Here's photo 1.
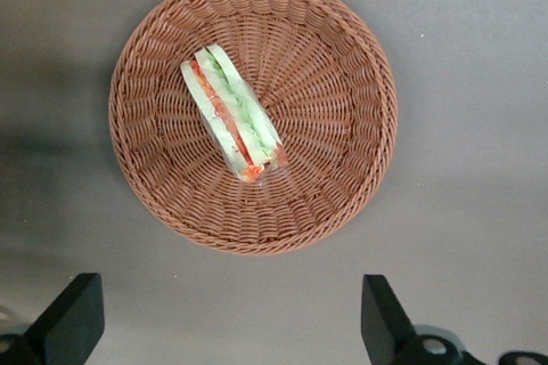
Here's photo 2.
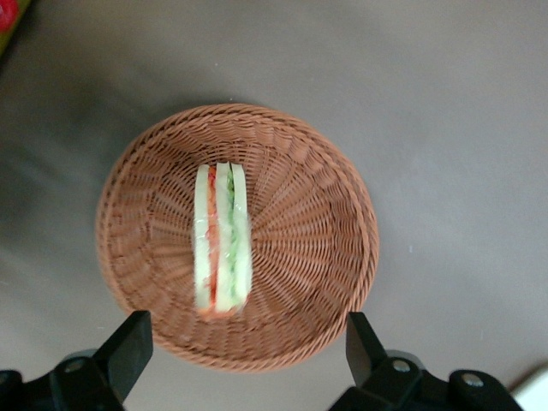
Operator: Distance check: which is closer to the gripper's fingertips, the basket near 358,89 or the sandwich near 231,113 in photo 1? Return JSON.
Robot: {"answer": "sandwich"}
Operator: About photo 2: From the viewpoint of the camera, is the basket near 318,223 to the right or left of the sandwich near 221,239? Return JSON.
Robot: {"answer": "right"}
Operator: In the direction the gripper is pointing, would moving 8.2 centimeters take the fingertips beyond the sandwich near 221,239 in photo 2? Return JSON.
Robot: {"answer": false}
